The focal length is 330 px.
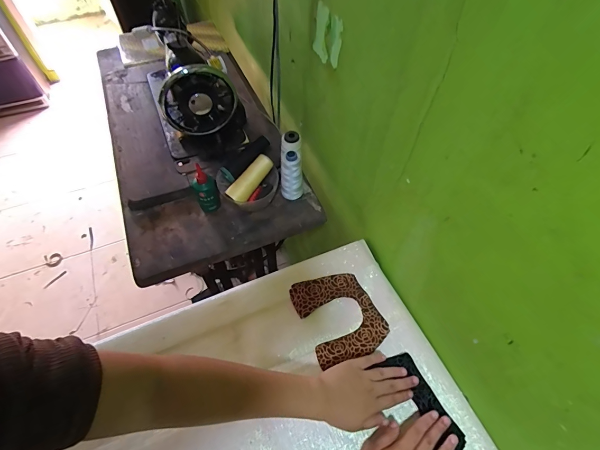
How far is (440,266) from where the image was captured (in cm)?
45.7

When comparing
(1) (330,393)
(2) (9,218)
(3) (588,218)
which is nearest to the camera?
(3) (588,218)

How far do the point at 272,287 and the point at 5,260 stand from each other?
1458 millimetres

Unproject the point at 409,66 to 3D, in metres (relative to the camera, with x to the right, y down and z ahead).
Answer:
(0.126, -0.182, 0.378)

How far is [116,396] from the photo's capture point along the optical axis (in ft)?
0.922

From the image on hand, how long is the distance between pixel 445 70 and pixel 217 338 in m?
0.483

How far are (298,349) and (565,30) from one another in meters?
0.485

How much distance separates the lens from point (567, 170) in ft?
0.843

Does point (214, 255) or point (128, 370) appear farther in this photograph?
point (214, 255)

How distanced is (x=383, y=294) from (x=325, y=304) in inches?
4.21

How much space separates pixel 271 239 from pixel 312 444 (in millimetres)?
351

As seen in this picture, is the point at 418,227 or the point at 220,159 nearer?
the point at 418,227

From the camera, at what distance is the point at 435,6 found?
324 millimetres

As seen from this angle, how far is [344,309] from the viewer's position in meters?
0.559

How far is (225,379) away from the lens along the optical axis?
338 millimetres

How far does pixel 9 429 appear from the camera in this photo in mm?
246

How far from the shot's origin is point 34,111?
190.9 centimetres

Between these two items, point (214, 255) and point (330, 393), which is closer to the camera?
point (330, 393)

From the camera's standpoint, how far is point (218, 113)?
651mm

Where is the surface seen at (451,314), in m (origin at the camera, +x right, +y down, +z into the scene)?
(0.213, 0.127, 0.460)

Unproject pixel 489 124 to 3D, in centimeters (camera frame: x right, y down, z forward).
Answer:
(17.6, -9.3, 30.5)

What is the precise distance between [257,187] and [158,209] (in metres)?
0.213

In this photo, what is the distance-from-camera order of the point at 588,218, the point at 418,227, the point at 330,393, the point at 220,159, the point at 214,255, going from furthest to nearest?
the point at 220,159 → the point at 214,255 → the point at 418,227 → the point at 330,393 → the point at 588,218
